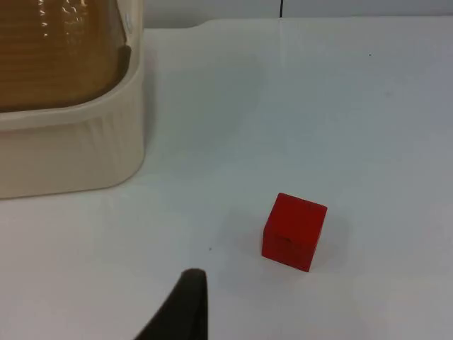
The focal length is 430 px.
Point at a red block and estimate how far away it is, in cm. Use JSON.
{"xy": [294, 232], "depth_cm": 39.5}
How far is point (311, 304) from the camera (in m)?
0.40
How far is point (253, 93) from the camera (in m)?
0.60
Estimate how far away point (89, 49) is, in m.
0.40
